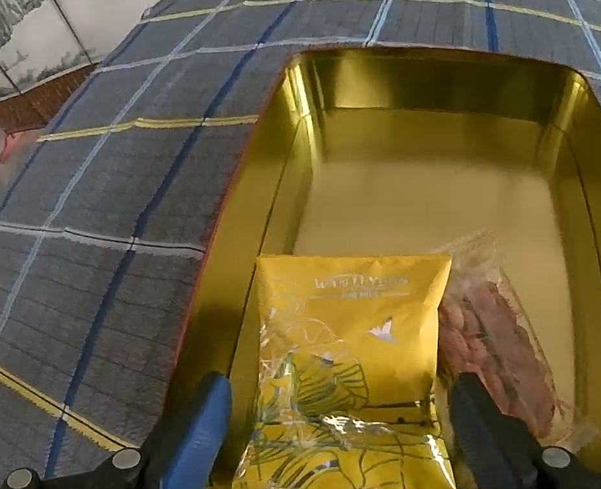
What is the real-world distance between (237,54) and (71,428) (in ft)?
1.055

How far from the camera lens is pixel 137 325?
0.656ft

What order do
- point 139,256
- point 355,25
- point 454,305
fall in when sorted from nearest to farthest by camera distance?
1. point 454,305
2. point 139,256
3. point 355,25

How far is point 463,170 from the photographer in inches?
8.28

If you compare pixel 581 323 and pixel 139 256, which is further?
pixel 139 256

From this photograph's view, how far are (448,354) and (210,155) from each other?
19.8 cm

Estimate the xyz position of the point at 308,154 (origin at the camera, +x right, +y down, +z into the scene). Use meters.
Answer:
(0.005, -0.055, 0.238)

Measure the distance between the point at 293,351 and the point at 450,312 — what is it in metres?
0.063

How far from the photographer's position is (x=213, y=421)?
93 millimetres

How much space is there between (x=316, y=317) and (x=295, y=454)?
45 millimetres

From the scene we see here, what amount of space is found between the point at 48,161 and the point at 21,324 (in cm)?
17.3

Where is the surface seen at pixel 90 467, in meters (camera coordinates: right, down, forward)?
(-0.112, 0.111, 0.161)

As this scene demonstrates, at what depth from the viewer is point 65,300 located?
0.733ft

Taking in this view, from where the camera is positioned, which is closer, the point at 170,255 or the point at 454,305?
the point at 454,305

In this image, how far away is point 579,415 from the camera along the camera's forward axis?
127mm

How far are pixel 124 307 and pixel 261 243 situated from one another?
0.288ft

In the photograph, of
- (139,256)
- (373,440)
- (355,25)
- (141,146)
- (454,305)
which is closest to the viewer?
(373,440)

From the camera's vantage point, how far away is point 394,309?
125 mm

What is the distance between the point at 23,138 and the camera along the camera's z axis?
1746 millimetres

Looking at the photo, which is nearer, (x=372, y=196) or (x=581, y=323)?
(x=581, y=323)

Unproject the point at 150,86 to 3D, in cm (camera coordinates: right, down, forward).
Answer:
(-14.6, -15.2, 34.1)

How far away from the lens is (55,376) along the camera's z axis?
7.68 inches

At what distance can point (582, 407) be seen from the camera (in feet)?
0.425
